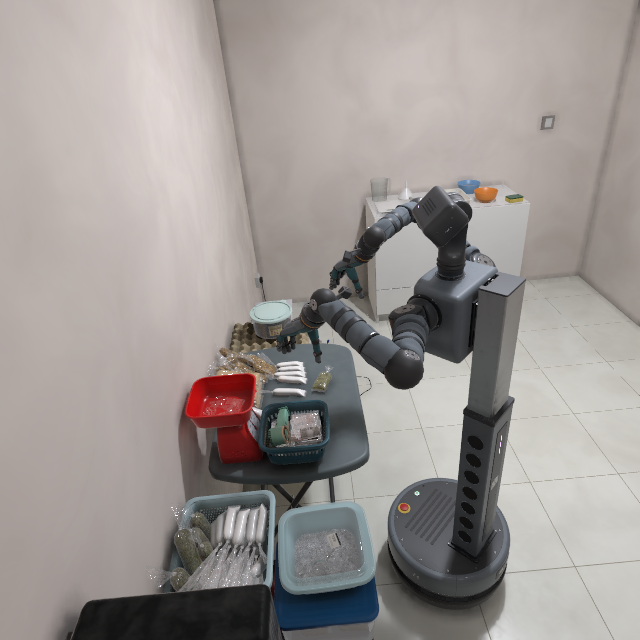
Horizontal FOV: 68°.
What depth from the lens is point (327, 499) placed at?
2190 mm

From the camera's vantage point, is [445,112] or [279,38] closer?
[279,38]

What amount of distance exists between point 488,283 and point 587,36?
2710 millimetres

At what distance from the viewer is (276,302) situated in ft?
7.665

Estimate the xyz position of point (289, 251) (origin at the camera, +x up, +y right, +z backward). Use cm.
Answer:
(51.9, -23.1, -360.9)

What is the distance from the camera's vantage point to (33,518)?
0.702 m

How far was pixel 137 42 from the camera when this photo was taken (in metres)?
1.371

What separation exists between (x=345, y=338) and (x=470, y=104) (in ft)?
8.961

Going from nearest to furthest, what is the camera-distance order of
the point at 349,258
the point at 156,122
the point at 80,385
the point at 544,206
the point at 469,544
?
the point at 80,385 → the point at 349,258 → the point at 156,122 → the point at 469,544 → the point at 544,206

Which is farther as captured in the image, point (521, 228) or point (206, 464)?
point (521, 228)

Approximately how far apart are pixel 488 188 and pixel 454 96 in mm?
636

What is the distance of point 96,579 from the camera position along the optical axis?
0.863 metres

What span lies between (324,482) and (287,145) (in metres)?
2.182

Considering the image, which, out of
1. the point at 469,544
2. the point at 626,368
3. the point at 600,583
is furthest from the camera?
the point at 626,368

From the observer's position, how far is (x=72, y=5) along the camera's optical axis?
38.78 inches

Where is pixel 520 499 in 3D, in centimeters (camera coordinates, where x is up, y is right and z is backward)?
(-79.3, 88.5, -210.5)

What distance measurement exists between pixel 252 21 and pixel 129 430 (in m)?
2.702

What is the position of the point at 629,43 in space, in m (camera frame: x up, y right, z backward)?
(1.741, 1.949, -3.003)

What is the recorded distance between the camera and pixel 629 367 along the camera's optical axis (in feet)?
9.218

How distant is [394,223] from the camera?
4.560ft

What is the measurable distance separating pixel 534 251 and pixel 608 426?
1.681 meters

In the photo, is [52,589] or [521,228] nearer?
[52,589]

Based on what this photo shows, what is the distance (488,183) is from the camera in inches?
134.47
